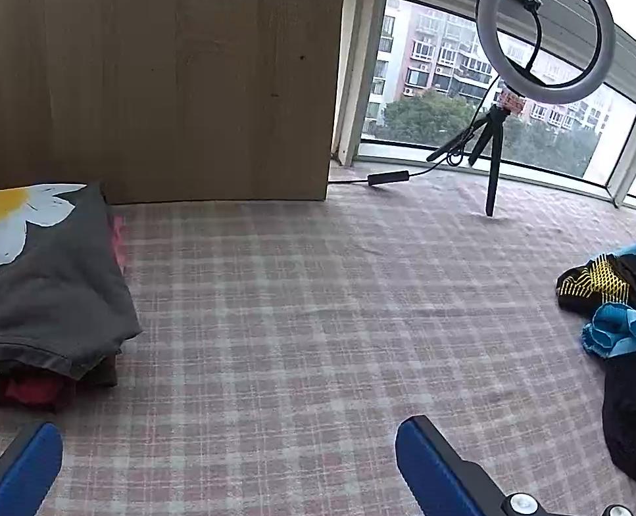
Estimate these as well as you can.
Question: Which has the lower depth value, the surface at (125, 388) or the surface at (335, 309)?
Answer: surface at (125, 388)

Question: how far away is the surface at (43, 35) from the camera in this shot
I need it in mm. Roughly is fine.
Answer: 367

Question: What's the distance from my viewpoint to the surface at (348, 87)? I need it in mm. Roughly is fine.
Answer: 628

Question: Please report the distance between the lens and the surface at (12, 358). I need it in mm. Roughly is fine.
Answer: 247

